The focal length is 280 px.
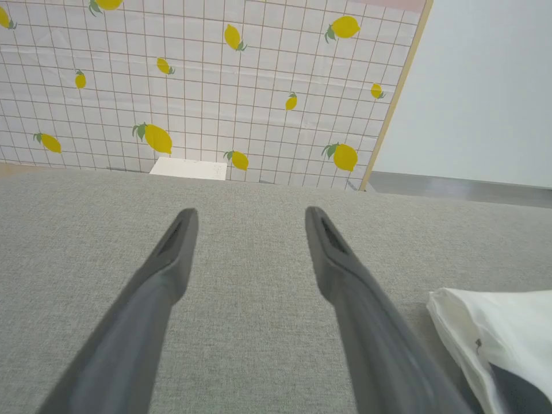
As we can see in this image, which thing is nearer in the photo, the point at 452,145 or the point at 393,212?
the point at 393,212

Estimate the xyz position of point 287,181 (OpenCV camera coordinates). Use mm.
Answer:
(39, -87, 985)

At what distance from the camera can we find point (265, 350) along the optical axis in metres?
0.20

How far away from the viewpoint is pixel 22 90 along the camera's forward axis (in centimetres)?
71.0

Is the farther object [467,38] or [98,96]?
[467,38]

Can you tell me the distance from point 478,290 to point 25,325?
38.5 centimetres

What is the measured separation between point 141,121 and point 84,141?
0.21 m

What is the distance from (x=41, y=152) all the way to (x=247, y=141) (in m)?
0.68

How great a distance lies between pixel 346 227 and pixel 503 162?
1.25 m

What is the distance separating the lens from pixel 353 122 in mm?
883

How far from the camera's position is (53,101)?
0.74 meters

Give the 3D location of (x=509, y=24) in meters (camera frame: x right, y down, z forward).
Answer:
(0.747, -0.584, 0.933)

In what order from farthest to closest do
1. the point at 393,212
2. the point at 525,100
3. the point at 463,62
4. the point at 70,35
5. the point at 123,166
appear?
the point at 525,100, the point at 463,62, the point at 123,166, the point at 70,35, the point at 393,212

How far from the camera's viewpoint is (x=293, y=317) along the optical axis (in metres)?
0.23

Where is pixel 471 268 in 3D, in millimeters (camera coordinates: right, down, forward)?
(200, 64, 314)

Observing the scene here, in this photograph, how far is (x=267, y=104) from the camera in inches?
32.45

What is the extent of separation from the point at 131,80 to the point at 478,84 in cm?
115.1

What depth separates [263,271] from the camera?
0.26m

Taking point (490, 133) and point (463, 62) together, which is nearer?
point (463, 62)

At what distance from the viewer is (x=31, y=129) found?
778mm

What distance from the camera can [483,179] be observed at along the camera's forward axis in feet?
4.20

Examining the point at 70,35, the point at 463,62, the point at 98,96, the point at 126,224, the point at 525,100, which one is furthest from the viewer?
the point at 525,100

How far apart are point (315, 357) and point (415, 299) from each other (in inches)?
4.46
